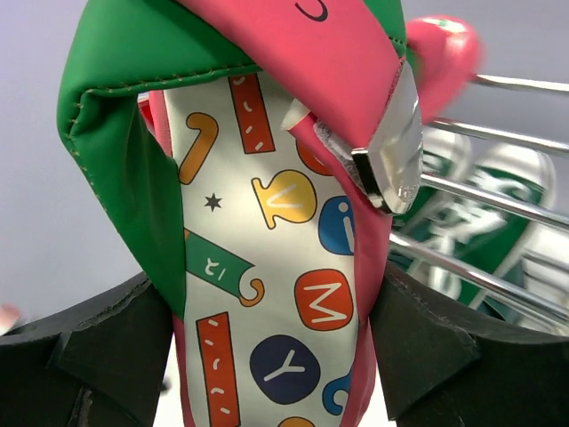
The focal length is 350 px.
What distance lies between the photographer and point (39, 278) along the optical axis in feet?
2.13

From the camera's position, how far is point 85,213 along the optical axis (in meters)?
0.66

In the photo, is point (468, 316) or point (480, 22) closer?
point (468, 316)

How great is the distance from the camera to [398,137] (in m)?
0.10

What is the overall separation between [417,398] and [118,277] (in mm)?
780

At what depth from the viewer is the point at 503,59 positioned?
39.4 centimetres

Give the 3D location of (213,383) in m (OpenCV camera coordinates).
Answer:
(-0.025, 0.058, 0.121)

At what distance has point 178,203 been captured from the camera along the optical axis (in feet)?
0.37

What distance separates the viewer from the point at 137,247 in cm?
10.0

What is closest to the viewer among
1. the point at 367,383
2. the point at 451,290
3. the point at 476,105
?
the point at 367,383

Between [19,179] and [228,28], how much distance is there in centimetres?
64.6

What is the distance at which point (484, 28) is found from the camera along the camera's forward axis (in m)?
0.39

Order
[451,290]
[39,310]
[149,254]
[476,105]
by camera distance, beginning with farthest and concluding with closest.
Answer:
[39,310] → [476,105] → [451,290] → [149,254]

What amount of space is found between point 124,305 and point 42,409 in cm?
3.0

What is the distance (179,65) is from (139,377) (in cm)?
8.5

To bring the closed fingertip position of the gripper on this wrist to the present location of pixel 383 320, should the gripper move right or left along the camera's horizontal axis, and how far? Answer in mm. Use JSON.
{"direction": "right", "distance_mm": 37}

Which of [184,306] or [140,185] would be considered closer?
[140,185]

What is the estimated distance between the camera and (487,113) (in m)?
0.45

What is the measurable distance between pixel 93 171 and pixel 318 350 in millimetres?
89

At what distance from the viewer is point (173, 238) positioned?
4.36 inches

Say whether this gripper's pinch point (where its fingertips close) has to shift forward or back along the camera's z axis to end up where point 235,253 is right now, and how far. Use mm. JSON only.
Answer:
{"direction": "back", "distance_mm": 35}

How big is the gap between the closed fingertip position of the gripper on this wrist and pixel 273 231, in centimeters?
3.8

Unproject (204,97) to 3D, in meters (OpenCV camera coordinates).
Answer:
(-0.025, -0.036, 0.106)

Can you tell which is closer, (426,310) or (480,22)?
(426,310)

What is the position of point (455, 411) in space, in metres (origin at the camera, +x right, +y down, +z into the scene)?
(0.034, 0.039, 0.070)

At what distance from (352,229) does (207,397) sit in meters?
0.08

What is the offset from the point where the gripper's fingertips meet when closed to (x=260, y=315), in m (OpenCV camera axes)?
(-0.003, 0.014, -0.031)
